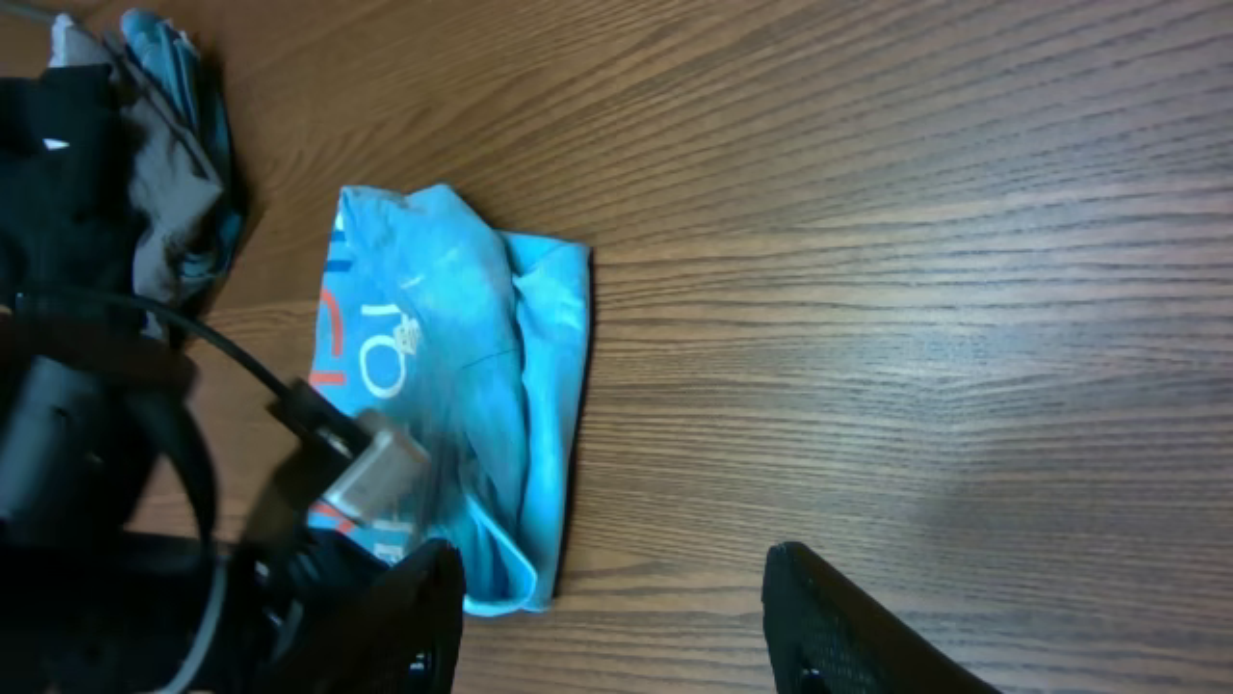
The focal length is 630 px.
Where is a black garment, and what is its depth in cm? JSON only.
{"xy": [70, 222], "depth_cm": 45.8}
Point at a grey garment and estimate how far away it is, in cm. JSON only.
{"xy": [178, 184], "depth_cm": 47.6}
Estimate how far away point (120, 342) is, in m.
0.21
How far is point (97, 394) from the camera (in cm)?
18.7
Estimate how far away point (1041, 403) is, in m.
0.24
